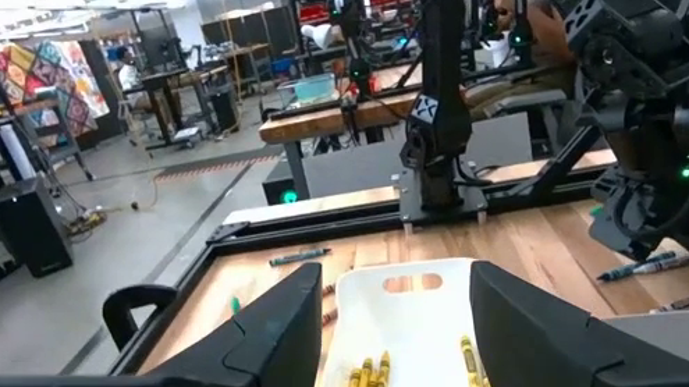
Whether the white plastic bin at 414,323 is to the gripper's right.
Yes.

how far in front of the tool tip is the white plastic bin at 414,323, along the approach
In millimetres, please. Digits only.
279

